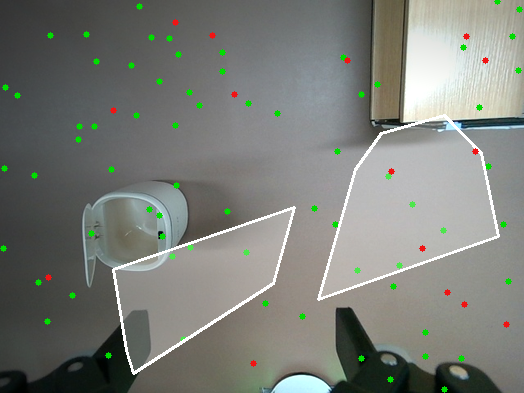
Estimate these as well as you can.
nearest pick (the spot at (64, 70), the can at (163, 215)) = can at (163, 215)
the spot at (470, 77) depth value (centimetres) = 40
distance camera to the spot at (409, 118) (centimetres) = 42
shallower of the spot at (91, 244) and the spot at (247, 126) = spot at (91, 244)
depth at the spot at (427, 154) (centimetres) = 58
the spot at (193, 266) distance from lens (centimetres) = 65
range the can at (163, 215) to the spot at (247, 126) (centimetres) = 22
